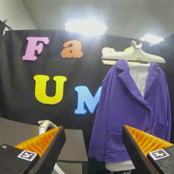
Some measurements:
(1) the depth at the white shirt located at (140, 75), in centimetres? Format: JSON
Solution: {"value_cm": 54.1}
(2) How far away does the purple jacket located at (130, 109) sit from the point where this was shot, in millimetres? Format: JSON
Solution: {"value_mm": 506}
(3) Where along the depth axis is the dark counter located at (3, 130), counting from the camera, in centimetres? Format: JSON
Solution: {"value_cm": 42.3}
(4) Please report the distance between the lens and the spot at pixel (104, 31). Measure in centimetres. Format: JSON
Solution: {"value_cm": 247.3}
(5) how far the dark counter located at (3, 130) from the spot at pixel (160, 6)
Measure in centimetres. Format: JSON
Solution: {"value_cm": 302.6}
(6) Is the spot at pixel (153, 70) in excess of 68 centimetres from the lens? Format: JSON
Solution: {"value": false}
